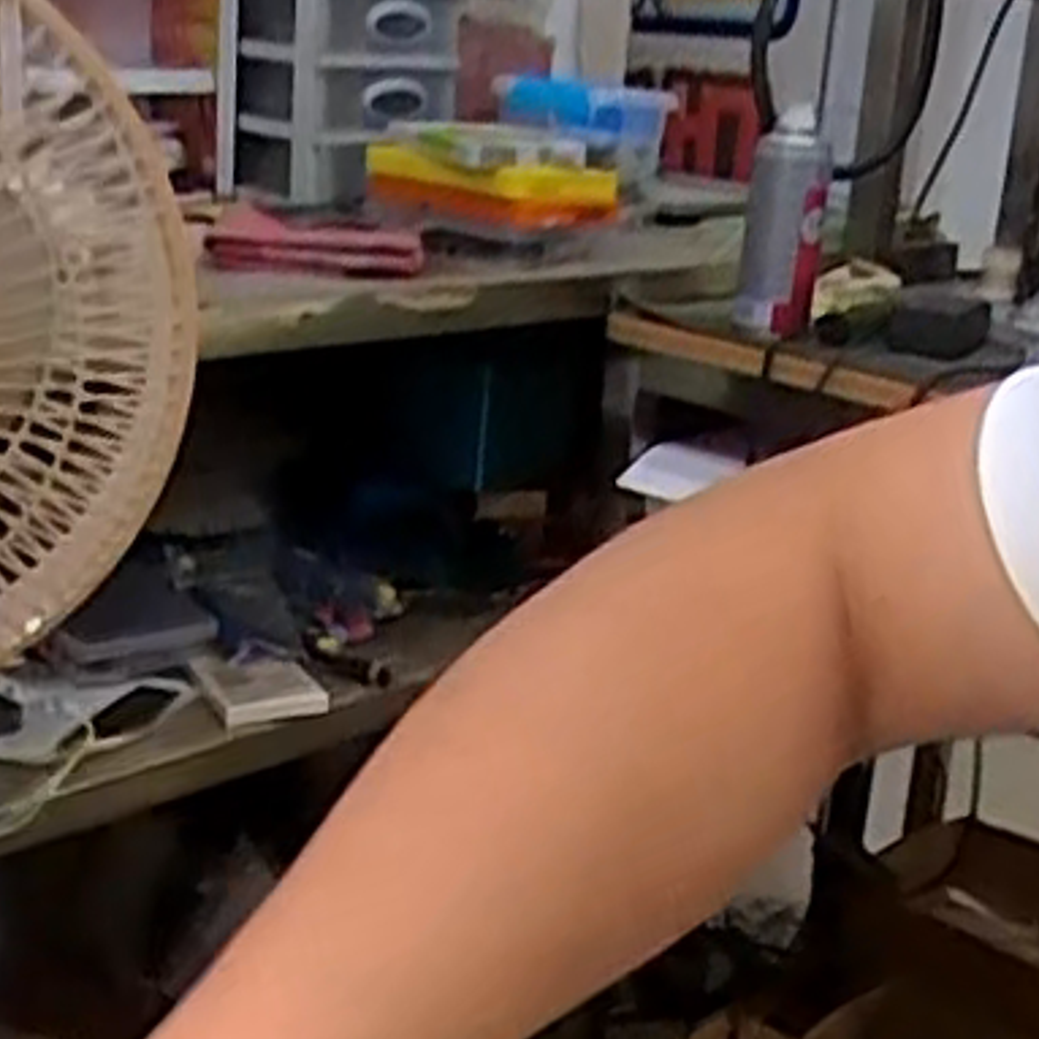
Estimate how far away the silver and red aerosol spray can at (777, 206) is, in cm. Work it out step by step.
Opposite edges: (801, 103), (768, 334)
Real size: about 15.4 cm
Size in pixels = sqrt((801 - 768)^2 + (334 - 103)^2) = 233 px
Focal length: about 1580 px
Depth = focal length * real size / size in pixels = 1580 * 15.4 / 233 = 104.4 cm
